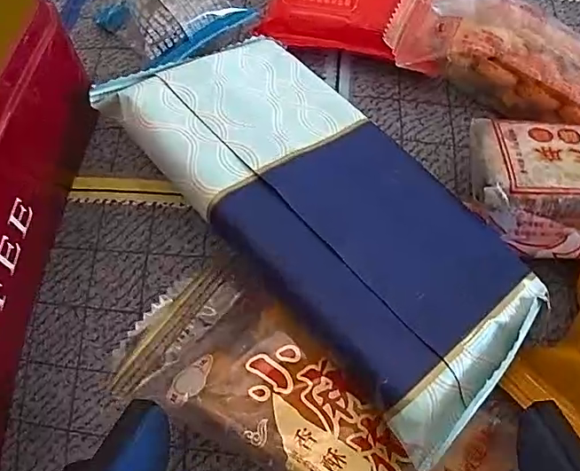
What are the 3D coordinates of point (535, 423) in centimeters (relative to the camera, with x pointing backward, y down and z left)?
(-9.3, 3.6, -4.7)

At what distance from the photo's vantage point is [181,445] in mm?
129

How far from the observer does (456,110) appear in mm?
167

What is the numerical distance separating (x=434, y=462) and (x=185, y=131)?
98mm

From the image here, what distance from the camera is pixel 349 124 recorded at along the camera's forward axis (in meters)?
0.142

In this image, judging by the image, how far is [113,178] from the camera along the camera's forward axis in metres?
0.160

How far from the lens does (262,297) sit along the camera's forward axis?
12.7 centimetres

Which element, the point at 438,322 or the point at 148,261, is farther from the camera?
the point at 148,261

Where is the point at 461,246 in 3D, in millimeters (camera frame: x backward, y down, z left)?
(-124, 2, -40)

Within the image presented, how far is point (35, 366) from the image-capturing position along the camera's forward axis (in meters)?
0.138

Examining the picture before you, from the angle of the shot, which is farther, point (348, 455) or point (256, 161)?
point (256, 161)

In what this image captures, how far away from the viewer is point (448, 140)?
16.2cm

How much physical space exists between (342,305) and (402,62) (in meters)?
0.079

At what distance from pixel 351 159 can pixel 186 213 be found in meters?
0.050

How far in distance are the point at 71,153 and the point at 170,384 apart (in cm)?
7.8

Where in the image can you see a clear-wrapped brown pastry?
(347, 451)

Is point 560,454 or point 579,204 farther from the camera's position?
point 579,204

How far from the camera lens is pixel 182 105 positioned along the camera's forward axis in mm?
139
